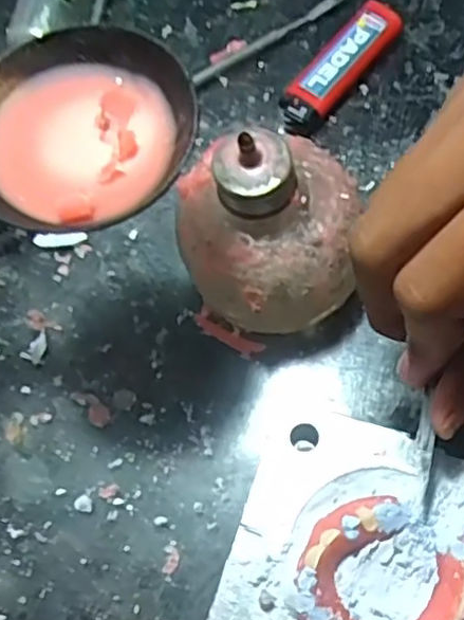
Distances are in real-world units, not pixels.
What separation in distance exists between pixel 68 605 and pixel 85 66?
196mm

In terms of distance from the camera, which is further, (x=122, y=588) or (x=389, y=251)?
(x=122, y=588)

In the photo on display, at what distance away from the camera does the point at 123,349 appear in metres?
0.304

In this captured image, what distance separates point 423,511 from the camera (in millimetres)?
217

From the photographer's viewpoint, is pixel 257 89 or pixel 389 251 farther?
pixel 257 89

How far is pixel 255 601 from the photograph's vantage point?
0.208 meters

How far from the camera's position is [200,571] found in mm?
255

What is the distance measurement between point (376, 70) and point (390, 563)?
248mm

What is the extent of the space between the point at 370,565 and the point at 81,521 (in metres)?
0.125

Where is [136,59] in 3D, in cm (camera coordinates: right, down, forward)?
(-2.8, -7.5, 23.2)

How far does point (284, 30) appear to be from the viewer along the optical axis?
1.194ft

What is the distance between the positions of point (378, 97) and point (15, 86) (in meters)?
0.180

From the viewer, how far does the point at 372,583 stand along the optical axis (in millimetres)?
212

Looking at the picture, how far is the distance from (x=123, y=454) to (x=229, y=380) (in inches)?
2.19

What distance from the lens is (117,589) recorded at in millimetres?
256

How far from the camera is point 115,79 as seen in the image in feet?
0.768

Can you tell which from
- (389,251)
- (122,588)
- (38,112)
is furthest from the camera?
(122,588)

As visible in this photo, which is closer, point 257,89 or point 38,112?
point 38,112

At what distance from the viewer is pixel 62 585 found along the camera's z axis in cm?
26.1

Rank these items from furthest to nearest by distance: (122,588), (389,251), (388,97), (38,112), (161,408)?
(388,97) → (161,408) → (122,588) → (38,112) → (389,251)

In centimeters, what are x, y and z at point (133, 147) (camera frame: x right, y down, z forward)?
(-2.8, -4.7, 22.2)

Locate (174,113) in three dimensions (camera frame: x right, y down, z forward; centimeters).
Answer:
(-1.6, -5.7, 22.2)

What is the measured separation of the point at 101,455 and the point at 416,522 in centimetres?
13.9
